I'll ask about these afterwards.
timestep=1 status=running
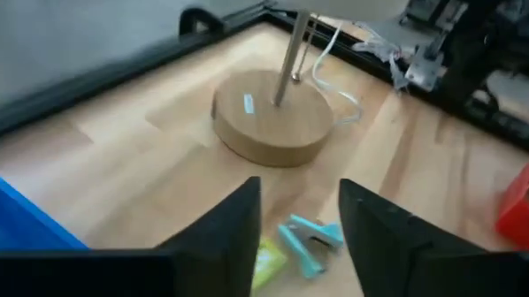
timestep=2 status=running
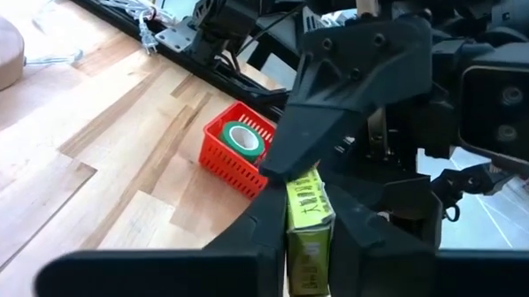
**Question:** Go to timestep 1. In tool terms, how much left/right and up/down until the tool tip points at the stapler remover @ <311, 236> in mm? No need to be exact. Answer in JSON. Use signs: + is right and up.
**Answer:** {"right_mm": 26, "up_mm": -133}

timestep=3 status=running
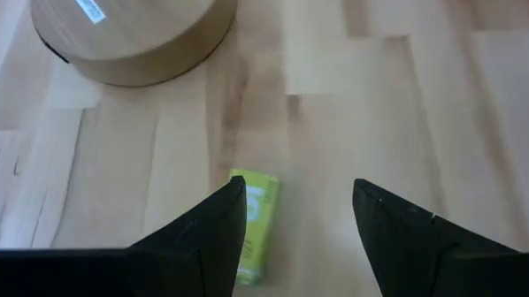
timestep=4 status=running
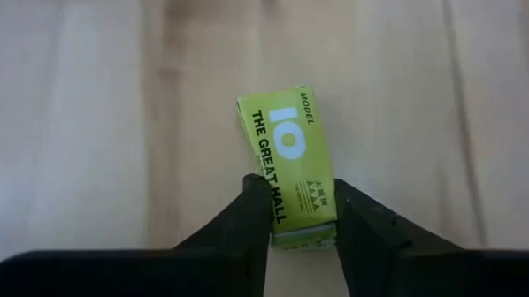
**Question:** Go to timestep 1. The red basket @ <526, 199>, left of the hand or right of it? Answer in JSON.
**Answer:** {"value": "right"}

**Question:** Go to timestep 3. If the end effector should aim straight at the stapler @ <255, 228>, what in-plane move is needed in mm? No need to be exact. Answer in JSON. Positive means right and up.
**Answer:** {"right_mm": -22, "up_mm": -49}

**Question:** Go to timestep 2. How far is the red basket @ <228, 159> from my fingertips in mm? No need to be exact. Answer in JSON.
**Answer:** {"value_mm": 268}

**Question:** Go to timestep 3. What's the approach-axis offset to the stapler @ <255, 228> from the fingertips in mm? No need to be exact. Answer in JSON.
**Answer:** {"value_mm": 42}

